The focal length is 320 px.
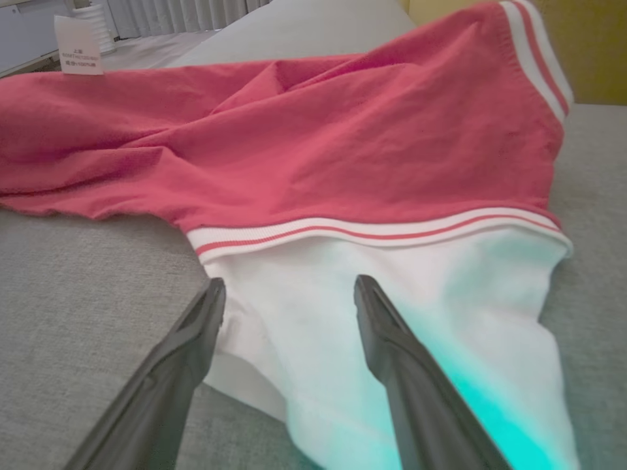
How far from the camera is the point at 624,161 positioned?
20.5 cm

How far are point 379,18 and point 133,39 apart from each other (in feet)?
11.477

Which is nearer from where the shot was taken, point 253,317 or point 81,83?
point 253,317

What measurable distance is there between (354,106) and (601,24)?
373 millimetres

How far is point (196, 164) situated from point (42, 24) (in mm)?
3053

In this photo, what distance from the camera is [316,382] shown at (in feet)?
0.320

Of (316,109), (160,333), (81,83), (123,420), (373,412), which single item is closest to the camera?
(123,420)

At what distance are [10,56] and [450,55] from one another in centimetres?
288.9

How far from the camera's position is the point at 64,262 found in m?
0.150

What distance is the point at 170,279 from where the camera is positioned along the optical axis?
0.453ft

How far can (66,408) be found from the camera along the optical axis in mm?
99

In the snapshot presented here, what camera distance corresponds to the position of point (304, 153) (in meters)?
0.176

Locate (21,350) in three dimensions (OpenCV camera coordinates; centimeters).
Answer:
(-11.9, 4.7, 11.5)

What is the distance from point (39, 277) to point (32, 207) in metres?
0.064

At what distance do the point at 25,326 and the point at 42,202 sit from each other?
9.4 cm

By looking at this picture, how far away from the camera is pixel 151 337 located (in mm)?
118

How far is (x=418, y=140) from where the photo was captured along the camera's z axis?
0.161 m

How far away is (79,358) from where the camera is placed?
11.2cm

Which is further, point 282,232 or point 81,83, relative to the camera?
point 81,83

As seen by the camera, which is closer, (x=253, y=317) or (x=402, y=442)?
(x=402, y=442)

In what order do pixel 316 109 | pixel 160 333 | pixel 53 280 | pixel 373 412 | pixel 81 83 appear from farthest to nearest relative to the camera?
pixel 81 83
pixel 316 109
pixel 53 280
pixel 160 333
pixel 373 412

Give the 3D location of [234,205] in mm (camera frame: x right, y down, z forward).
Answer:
(-40, -15, 161)

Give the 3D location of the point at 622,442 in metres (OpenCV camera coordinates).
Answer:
(0.088, 0.059, 0.089)
